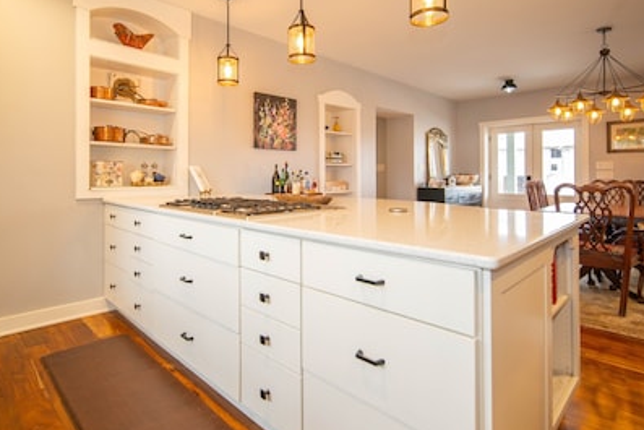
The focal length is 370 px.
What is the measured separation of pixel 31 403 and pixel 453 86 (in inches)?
251

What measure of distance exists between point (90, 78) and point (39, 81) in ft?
1.21

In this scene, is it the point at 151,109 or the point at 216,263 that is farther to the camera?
the point at 151,109

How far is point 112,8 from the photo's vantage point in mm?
2696

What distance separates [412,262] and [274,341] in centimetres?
72

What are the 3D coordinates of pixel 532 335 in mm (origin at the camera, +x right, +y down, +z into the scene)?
(665, 367, 1282)

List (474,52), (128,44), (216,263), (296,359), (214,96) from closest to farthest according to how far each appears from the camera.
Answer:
(296,359) → (216,263) → (128,44) → (214,96) → (474,52)

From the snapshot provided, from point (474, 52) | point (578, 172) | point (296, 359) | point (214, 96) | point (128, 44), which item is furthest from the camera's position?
point (578, 172)

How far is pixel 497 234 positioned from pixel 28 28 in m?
3.12

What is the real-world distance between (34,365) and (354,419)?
193cm

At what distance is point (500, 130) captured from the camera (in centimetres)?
707

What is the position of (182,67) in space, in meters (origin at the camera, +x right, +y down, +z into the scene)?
(-1.24, -1.32, 3.07)

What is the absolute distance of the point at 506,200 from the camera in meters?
7.26

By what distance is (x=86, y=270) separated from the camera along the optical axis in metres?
2.79

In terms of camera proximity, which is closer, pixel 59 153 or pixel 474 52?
pixel 59 153

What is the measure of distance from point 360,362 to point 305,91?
141 inches

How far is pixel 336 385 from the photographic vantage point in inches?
51.6

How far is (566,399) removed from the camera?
5.71 ft

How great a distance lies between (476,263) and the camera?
944 mm

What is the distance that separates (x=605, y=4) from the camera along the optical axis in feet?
10.2

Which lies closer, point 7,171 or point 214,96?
point 7,171

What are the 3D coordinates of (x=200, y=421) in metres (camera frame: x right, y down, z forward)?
(-0.55, 0.89, 1.73)

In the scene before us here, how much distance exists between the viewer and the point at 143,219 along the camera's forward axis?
235 cm
